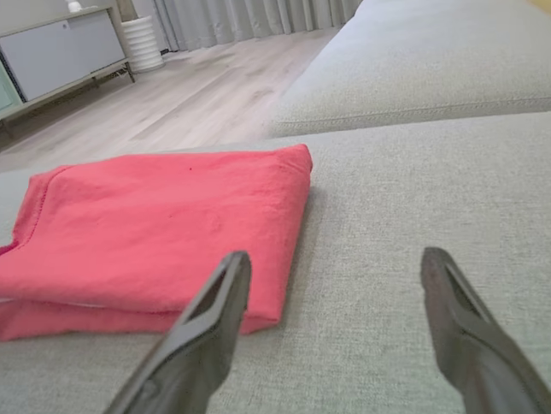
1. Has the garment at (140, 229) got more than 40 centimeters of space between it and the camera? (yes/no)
No.
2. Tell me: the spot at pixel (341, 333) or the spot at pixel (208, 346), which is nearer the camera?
The spot at pixel (208, 346).
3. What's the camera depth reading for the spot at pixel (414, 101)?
Roughly 58.3 centimeters.
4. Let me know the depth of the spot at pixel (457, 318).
Roughly 7.9 centimeters.
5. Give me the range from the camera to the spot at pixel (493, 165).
Roughly 29.6 centimeters.
